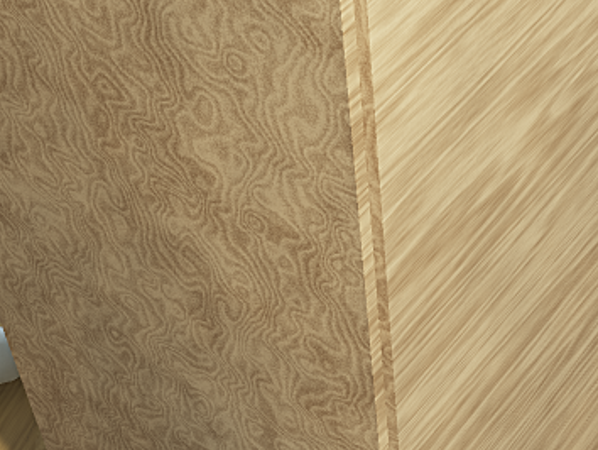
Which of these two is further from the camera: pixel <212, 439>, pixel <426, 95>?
pixel <212, 439>
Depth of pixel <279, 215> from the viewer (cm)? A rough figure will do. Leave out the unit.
35
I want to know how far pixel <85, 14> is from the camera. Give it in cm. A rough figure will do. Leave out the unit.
35
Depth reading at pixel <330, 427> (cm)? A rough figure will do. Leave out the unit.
40
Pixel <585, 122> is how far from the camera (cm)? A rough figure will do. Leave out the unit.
42
